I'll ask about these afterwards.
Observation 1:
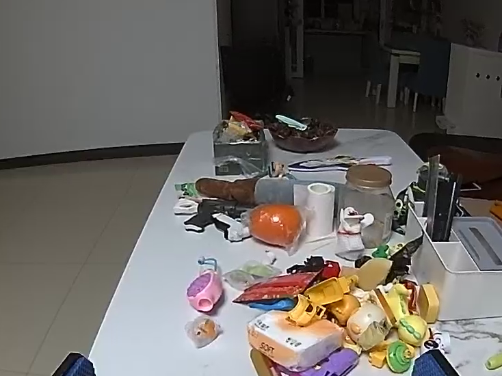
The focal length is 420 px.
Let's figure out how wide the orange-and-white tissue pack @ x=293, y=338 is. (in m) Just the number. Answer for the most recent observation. 0.063
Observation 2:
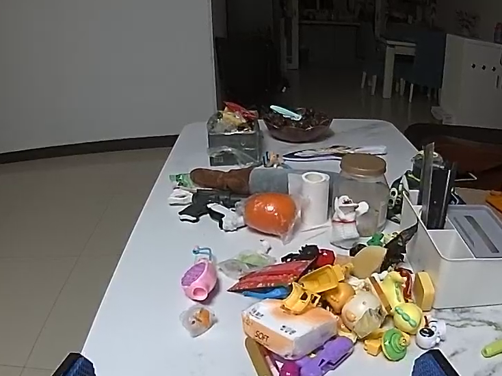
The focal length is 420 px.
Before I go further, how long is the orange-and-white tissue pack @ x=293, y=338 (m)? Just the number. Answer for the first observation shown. 0.133
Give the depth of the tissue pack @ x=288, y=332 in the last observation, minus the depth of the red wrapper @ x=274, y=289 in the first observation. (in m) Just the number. -0.108
